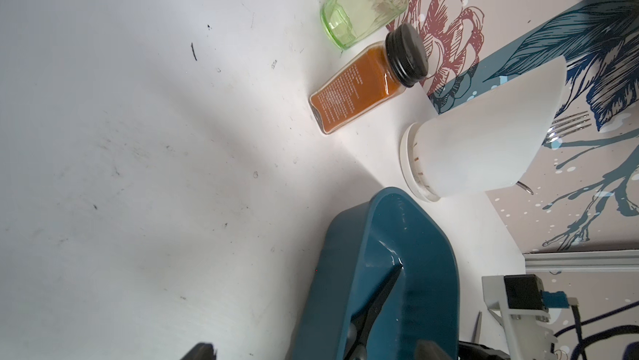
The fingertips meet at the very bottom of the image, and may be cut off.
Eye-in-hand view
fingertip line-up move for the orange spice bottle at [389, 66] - 5.8 cm right and 9.7 cm up
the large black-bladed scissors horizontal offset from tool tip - 4.6 cm right
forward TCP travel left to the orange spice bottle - 16.1 cm
